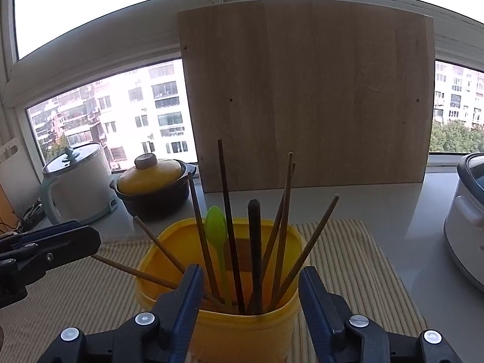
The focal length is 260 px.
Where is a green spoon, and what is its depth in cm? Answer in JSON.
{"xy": [214, 223], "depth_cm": 25.9}
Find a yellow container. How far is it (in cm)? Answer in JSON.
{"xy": [224, 339], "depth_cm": 19.1}
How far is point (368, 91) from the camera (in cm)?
46.3
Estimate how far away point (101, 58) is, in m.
0.469
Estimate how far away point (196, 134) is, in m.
0.535
